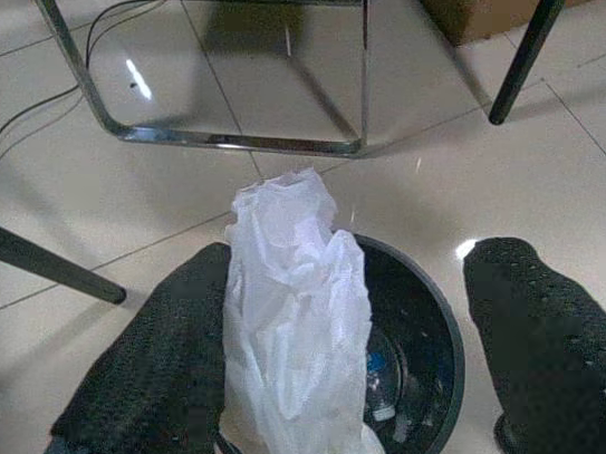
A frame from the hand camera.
The Euclidean distance from the crumpled white plastic bag located at (292, 340) to the spot at pixel (412, 191) measures 668 millimetres.
Depth-wise, the spot at pixel (125, 155) exceeds the crumpled white plastic bag located at (292, 340) by 709 millimetres.
Comparing the spot at pixel (539, 315) with the spot at pixel (132, 38), the object at greater depth is the spot at pixel (132, 38).
From where the picture was taken, the spot at pixel (210, 408) is about 73 millimetres away.
From where the picture was taken, the spot at pixel (412, 191) is about 726 millimetres away.
Looking through the camera, the spot at pixel (505, 203) is about 704 millimetres away.
A straight line from the spot at pixel (505, 203) to the spot at pixel (539, 315) would be 696 millimetres long.
A straight line from the spot at pixel (125, 155) to the spot at pixel (210, 408) would be 796 millimetres long.
